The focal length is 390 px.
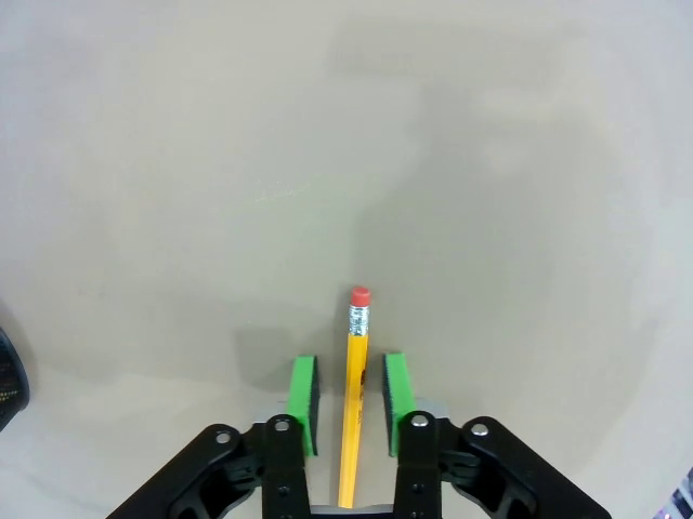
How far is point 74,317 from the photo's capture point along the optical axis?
154 millimetres

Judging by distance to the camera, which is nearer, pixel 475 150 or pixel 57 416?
pixel 475 150

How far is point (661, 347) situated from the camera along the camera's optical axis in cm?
16.1

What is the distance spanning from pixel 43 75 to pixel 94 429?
0.614 feet

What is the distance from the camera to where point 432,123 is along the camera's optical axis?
0.13m

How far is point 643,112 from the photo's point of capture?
12.1 cm

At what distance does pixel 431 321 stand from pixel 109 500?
0.826 feet

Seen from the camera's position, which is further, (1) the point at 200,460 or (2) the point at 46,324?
(2) the point at 46,324

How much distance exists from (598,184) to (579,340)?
0.234 feet

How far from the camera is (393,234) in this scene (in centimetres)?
14.1

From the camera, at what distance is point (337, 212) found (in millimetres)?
138

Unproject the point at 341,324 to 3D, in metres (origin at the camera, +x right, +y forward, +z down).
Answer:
(-0.002, 0.154, 0.022)

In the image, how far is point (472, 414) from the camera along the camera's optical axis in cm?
17.1

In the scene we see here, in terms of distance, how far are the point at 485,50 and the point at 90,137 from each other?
15.2 cm

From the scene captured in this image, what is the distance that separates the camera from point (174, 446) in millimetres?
181

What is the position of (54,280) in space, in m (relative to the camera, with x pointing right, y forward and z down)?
(-0.137, 0.148, 0.005)
